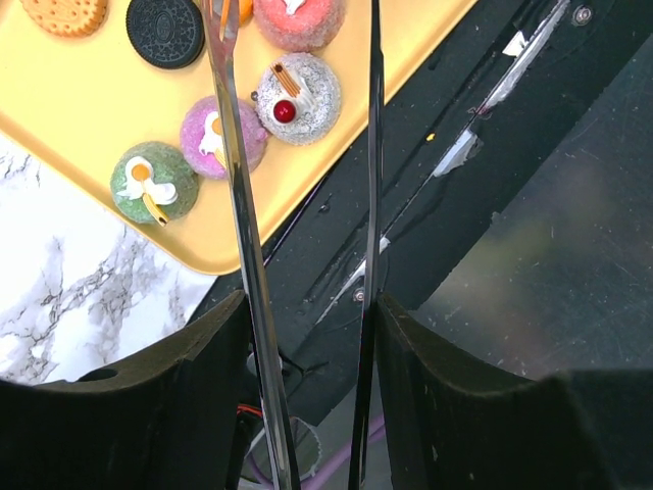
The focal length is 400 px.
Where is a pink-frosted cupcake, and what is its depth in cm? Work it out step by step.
Position in the image: (301, 15)
Opposite edges: (258, 26), (341, 26)
Size in the image = 341 - 258 = 83 px
Physical size: about 5.1 cm
Distance from the camera = focal length * physical size / size in the image = 400 * 5.1 / 83 = 24.6 cm
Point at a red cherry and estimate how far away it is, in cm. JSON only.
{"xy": [284, 111], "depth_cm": 23.3}
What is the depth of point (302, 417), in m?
0.37
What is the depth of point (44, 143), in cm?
27.2
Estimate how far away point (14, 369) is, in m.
0.34
